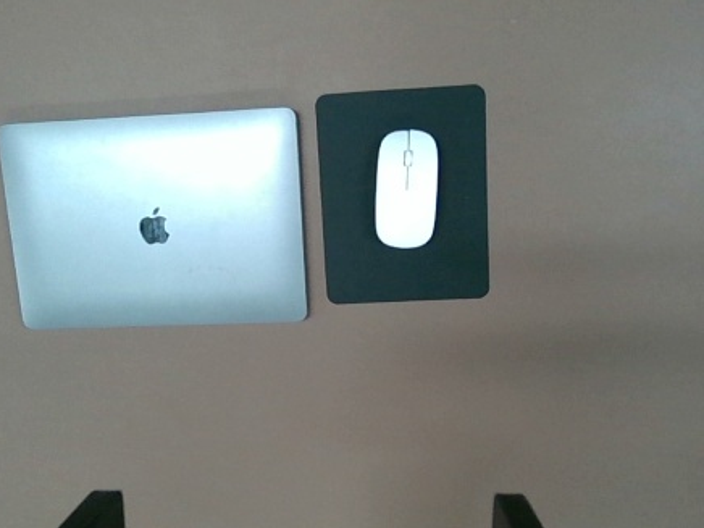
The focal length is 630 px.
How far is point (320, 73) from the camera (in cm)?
60.7
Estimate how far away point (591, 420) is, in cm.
65.3
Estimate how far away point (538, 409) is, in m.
0.65
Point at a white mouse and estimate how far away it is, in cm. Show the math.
Position in the image: (409, 154)
Edge pixels: (404, 248), (409, 130)
Span in pixels = sqrt((409 - 404)^2 + (248 - 130)^2) = 118 px
Real span: about 11.3 cm
Depth = focal length * real span / span in pixels = 630 * 11.3 / 118 = 60.3 cm
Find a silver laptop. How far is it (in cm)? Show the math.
Position in the image: (150, 218)
Edge pixels: (10, 230), (300, 213)
Span in pixels = sqrt((300 - 10)^2 + (230 - 213)^2) = 290 px
Real span: about 30.5 cm
Depth = focal length * real span / span in pixels = 630 * 30.5 / 290 = 66.3 cm
